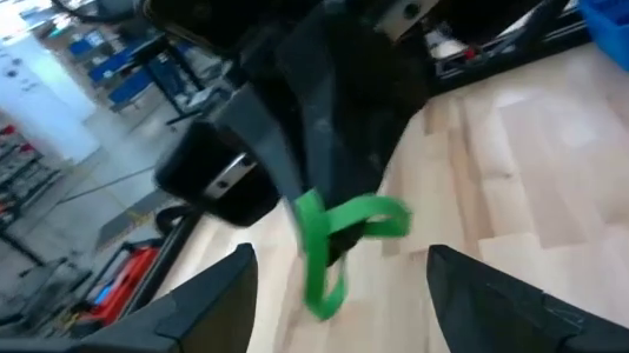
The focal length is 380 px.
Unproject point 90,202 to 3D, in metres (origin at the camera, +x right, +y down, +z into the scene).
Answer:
(-2.271, 0.268, 3.800)

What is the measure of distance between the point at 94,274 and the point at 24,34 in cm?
334.1

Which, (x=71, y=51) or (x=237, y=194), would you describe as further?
(x=71, y=51)

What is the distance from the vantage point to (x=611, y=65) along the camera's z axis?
1.340ft

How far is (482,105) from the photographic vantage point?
46.8 centimetres

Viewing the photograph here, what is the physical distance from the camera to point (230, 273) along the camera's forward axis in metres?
0.084

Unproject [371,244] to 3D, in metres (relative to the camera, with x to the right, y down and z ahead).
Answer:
(0.056, 0.067, 0.375)

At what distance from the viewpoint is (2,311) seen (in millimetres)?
2602

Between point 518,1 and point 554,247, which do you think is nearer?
point 518,1

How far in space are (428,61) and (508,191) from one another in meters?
0.270

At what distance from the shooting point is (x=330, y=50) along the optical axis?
0.433ft

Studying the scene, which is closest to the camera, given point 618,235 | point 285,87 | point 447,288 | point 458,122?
point 447,288

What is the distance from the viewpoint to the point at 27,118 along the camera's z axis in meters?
4.266

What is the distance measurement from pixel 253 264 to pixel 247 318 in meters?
0.013

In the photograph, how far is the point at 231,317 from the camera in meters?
0.079

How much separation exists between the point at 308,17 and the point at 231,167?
0.086 meters

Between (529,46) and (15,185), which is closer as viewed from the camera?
(529,46)

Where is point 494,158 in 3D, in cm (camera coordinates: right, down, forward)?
(18.1, -1.8, 38.6)

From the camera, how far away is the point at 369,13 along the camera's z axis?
5.77 inches

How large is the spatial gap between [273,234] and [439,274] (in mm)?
384

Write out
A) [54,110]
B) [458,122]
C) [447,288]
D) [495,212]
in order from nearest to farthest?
[447,288]
[495,212]
[458,122]
[54,110]

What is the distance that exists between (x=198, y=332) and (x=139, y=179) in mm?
4048

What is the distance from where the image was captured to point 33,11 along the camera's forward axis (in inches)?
173.43
